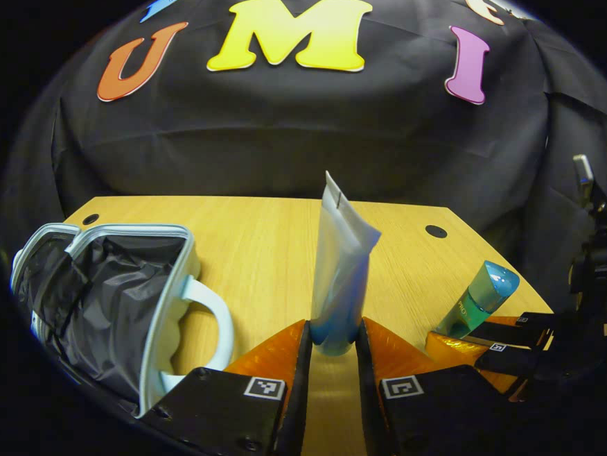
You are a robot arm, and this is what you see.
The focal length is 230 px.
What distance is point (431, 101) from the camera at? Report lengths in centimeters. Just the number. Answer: 36.4
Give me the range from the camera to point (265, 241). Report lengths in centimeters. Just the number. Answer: 35.7
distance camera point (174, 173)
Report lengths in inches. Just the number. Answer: 18.3
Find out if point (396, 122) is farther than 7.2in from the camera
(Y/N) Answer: Y
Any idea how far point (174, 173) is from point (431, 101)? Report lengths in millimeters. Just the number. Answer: 645
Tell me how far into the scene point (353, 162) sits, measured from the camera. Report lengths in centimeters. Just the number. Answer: 45.5
